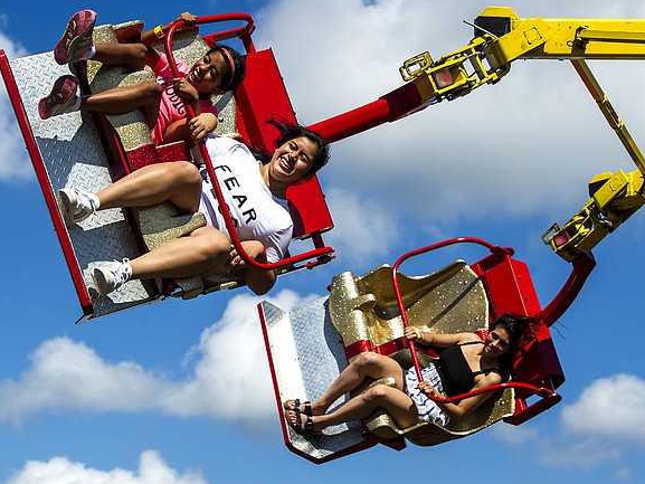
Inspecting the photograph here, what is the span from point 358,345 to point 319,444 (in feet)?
2.76

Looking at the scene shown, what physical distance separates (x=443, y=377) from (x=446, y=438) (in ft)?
1.56

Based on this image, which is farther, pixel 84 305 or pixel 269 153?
pixel 269 153

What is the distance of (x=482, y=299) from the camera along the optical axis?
1080 centimetres

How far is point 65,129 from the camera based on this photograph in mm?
9205

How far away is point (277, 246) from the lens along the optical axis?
9.57 meters

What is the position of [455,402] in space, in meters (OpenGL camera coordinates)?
(1.01, -1.23, -9.87)

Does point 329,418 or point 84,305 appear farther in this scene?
point 329,418

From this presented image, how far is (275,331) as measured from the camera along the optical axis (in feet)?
35.4

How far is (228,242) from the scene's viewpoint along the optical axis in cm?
895

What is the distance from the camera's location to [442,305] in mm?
11008

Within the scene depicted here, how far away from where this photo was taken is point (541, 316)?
34.0 ft

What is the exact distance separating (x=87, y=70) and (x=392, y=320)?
333 cm

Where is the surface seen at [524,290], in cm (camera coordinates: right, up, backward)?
(165, -39, -1056)

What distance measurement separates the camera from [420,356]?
10.4 metres

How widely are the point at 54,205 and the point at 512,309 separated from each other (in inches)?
155

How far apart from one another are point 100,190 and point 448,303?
136 inches

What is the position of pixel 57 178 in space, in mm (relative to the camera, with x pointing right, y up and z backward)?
(-1841, 443, -8968)

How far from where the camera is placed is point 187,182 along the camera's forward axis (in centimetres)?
896

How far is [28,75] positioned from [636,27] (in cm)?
447
